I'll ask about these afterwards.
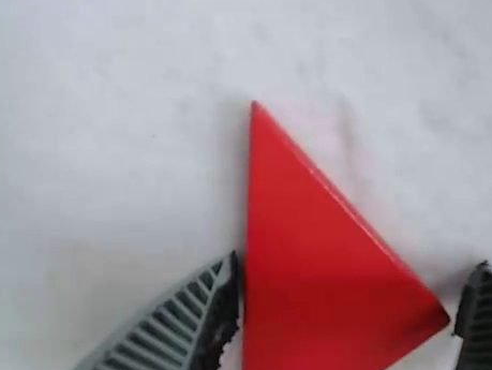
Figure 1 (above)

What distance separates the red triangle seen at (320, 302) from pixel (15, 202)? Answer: 2.9 inches.
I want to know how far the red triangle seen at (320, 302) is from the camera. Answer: 4.4 inches.
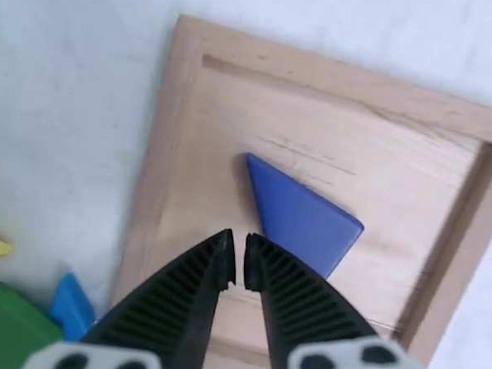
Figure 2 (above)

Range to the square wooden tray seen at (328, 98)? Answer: 5.0 inches.
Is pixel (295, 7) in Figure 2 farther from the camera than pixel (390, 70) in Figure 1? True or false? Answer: True.
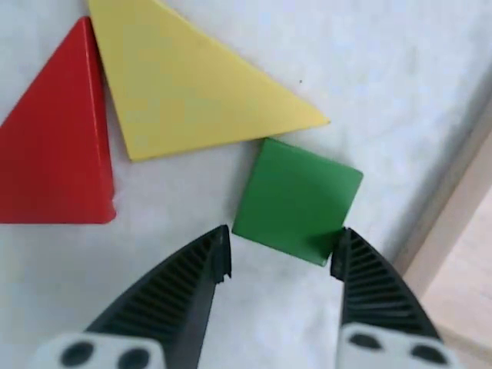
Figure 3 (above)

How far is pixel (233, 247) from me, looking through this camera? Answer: 5.4 inches.
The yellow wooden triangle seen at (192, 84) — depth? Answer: 4.7 inches.
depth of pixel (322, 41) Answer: 4.7 inches.
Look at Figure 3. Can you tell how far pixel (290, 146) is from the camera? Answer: 4.8 inches.
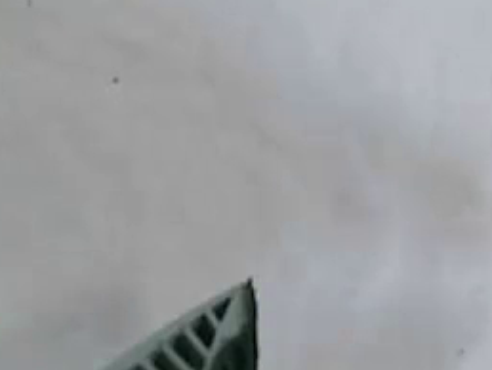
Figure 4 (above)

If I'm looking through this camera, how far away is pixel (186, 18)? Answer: 5.4 inches.
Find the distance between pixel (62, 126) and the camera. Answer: 5.4 inches.
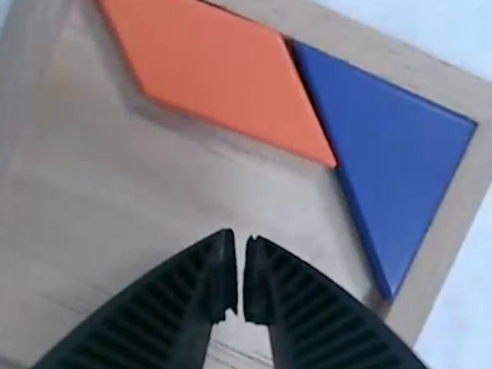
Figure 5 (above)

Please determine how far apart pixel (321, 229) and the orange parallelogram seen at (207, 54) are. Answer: 2.1 inches.
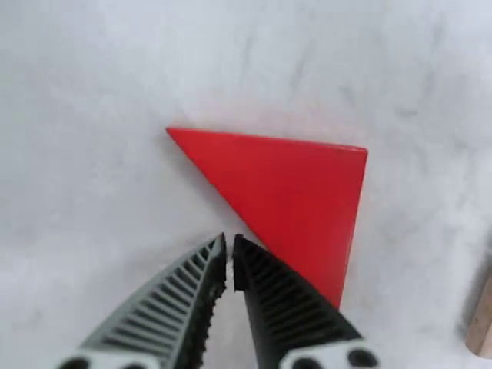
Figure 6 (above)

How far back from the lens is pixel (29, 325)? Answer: 5.2 inches.
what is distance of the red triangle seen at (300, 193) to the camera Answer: 4.7 inches.
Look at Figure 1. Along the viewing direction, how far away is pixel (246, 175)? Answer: 4.2 inches.
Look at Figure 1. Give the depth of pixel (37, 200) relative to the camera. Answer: 4.5 inches.
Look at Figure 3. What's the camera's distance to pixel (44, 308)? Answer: 5.9 inches.
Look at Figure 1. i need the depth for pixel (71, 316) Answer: 4.9 inches.
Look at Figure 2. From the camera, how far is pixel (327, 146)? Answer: 5.1 inches.
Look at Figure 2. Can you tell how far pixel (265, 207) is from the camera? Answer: 5.2 inches.
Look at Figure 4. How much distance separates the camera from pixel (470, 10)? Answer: 5.2 inches.
